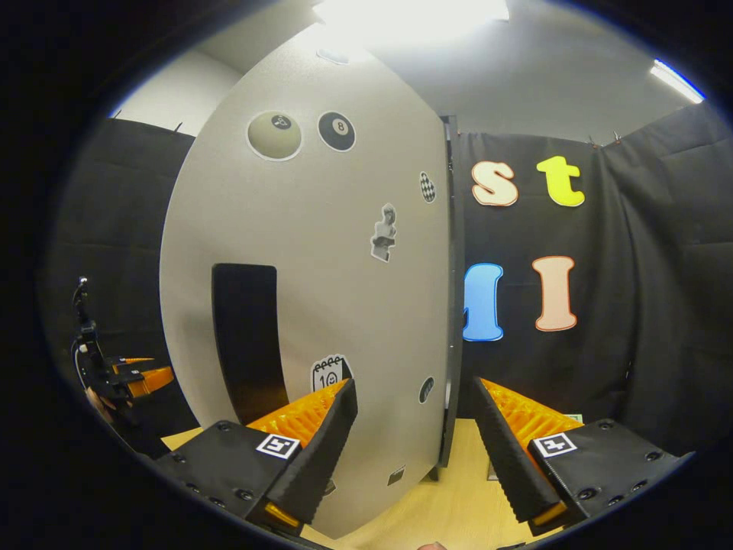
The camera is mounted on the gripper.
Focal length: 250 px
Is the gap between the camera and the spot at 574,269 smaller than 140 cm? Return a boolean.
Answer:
True
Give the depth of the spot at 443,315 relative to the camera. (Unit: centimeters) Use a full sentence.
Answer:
The camera sees the spot at 443,315 at a depth of 35.0 cm.
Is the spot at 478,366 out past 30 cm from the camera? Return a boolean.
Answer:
True
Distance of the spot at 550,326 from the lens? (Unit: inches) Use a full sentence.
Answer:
Measured from the camera, the spot at 550,326 is 25.8 in away.
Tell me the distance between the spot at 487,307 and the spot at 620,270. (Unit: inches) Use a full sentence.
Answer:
distance from the spot at 487,307 to the spot at 620,270 is roughly 22.1 in
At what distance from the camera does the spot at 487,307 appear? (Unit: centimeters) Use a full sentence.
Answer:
In camera coordinates, the spot at 487,307 has a depth of 75.4 cm.
